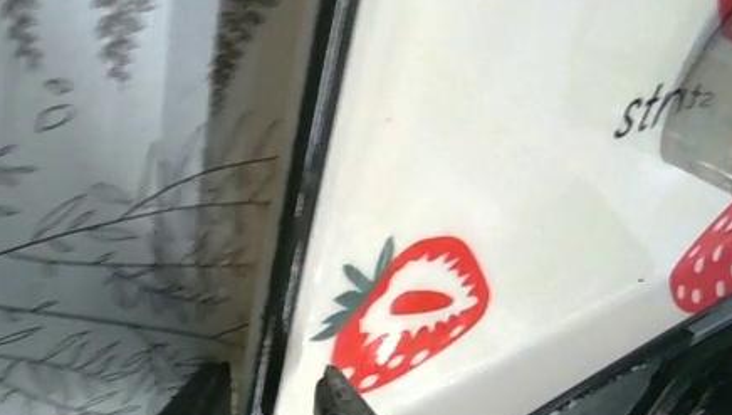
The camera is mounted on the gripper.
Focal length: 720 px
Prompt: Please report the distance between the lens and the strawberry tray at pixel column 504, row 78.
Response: 0.156 m

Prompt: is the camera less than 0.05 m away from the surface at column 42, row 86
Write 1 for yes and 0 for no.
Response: 0

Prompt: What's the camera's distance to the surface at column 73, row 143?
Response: 0.097 m

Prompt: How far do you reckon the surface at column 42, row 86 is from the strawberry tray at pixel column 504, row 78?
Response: 0.096 m

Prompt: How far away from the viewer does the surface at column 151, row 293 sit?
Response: 0.121 m

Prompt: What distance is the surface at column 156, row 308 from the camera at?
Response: 0.124 m

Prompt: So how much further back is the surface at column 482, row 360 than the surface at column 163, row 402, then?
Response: 0.089 m

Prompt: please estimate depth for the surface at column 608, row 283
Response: 0.264 m

